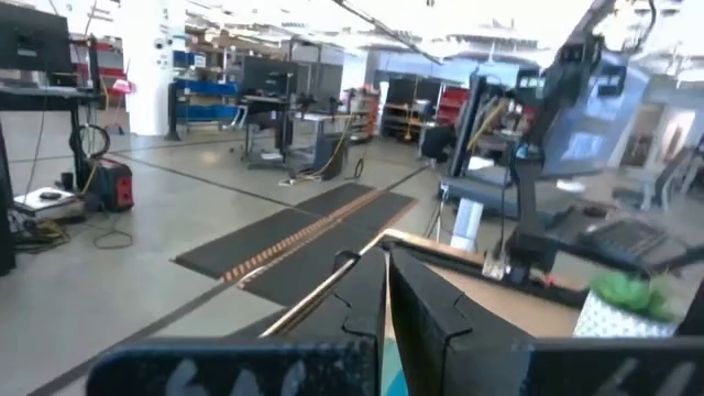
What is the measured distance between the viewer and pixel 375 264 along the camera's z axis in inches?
3.62

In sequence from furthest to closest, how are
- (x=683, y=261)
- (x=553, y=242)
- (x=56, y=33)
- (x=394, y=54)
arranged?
(x=394, y=54) → (x=56, y=33) → (x=553, y=242) → (x=683, y=261)

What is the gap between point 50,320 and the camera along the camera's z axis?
1.845 metres

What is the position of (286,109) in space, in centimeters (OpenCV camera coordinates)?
(-97.0, -129.9, 502.9)

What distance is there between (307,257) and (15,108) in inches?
89.13

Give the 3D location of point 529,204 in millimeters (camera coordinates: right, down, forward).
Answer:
(443, 7, 900)

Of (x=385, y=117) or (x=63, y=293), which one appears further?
(x=385, y=117)

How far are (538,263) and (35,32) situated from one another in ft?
11.087

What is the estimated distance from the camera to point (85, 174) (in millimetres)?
2991

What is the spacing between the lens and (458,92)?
6.117m

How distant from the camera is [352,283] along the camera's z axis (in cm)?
7.9

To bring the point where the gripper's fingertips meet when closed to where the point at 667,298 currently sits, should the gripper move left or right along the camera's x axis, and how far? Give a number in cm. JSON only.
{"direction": "right", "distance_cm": 54.0}

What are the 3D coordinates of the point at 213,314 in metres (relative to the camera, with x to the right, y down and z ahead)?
(-0.812, 0.647, 2.038)

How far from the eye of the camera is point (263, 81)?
15.696 feet

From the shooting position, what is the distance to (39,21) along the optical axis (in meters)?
2.465

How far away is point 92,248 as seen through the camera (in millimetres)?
2547

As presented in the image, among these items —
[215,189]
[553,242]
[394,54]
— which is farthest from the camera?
[394,54]

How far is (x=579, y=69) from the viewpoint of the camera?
0.656 meters

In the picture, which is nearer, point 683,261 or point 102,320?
point 683,261

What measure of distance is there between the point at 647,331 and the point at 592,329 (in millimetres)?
81

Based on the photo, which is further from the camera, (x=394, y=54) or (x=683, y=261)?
(x=394, y=54)

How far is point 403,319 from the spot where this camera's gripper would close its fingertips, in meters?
0.026

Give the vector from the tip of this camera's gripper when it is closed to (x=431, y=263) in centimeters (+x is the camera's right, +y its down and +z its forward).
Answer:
(19.9, 15.1, 86.5)

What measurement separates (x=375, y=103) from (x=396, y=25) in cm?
132.5

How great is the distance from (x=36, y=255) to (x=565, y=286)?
3.066 meters

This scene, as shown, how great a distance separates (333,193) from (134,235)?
2.274 meters

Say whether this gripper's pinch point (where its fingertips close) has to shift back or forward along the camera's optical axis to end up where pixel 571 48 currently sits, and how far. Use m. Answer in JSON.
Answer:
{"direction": "forward", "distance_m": 0.564}
